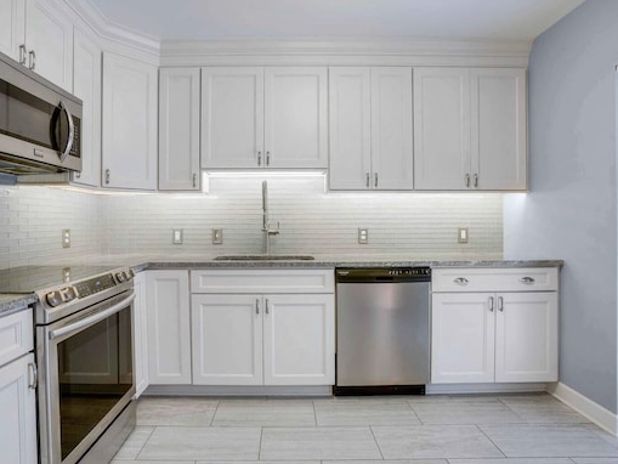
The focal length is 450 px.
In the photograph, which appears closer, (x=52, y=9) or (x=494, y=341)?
(x=52, y=9)

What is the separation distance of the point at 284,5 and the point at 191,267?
1.72 metres

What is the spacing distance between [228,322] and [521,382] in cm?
198

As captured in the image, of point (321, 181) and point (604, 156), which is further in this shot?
point (321, 181)

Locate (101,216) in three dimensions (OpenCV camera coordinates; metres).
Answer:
(-1.62, -0.12, 3.41)

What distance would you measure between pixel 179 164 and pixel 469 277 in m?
2.14

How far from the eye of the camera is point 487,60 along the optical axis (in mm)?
3325

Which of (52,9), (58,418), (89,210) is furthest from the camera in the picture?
(89,210)

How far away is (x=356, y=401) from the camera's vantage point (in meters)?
2.92

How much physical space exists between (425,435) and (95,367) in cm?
175

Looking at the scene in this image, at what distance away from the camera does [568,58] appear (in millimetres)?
2900

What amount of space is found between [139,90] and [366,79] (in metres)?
1.61

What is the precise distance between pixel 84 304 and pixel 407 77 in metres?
2.60

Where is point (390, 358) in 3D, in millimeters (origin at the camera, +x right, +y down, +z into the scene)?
(526, 827, 2945)

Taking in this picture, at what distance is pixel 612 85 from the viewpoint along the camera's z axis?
253 centimetres

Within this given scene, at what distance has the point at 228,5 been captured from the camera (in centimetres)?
267

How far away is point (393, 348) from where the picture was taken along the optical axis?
116 inches

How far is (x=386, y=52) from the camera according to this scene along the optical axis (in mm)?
3246

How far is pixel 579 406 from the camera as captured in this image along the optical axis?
2.82 metres

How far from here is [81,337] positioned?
6.07ft

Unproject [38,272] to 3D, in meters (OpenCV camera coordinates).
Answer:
(-1.36, 0.20, 2.17)

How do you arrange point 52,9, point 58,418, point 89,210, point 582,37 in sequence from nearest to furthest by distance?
point 58,418 → point 52,9 → point 582,37 → point 89,210
